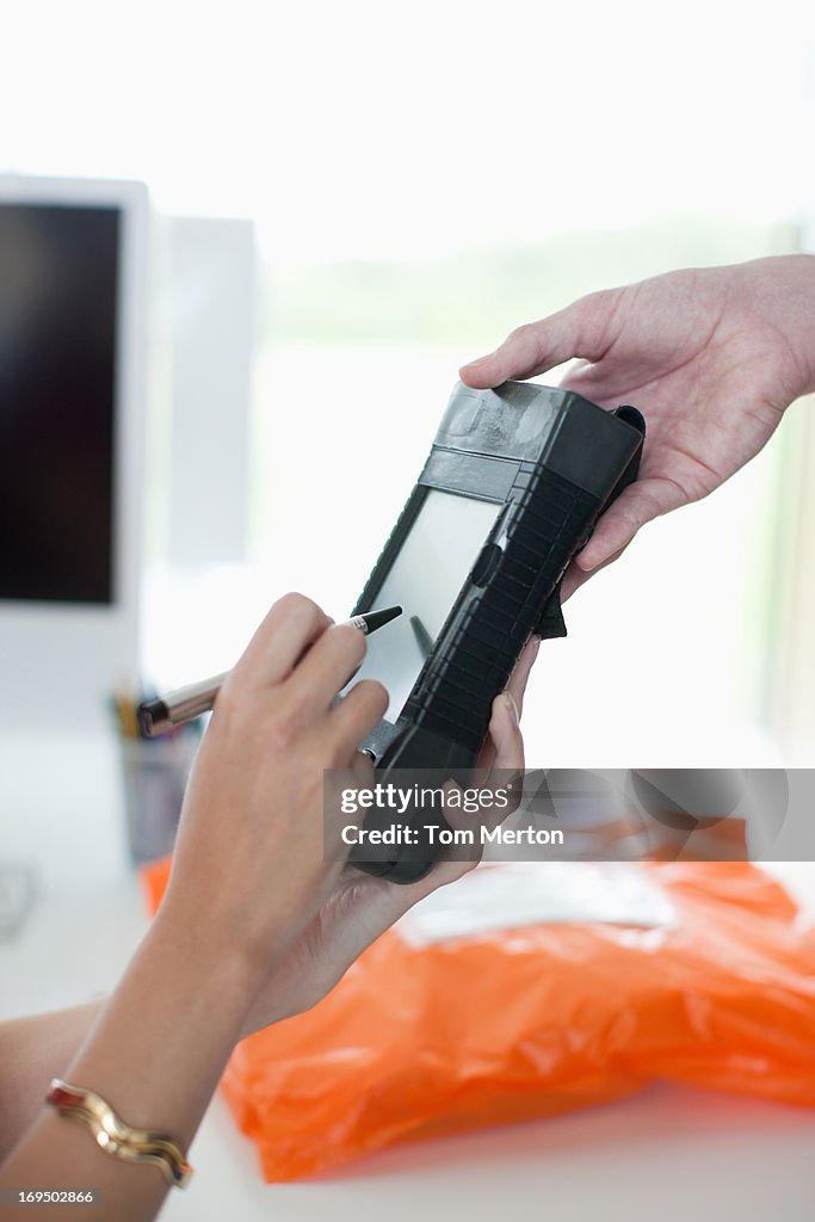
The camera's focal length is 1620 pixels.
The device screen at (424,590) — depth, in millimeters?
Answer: 810 millimeters
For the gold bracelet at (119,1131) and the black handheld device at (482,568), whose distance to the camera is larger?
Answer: the black handheld device
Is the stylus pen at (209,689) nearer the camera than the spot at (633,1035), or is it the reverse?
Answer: the stylus pen at (209,689)
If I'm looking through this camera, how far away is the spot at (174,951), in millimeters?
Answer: 675 millimeters
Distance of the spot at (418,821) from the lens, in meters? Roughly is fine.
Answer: 0.76 meters
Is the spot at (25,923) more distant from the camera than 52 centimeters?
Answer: yes
